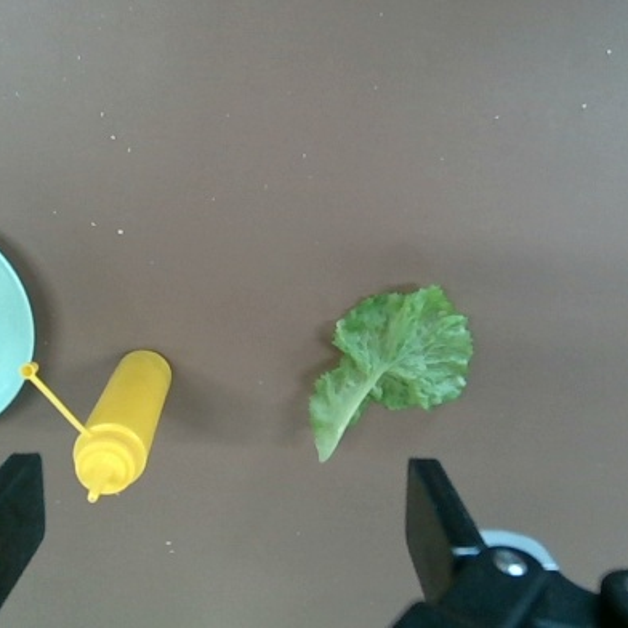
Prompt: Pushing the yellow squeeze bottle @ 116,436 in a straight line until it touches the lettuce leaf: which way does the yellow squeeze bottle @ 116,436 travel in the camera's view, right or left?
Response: Right

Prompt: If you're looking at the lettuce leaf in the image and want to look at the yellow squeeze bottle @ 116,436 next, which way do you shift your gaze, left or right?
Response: Left

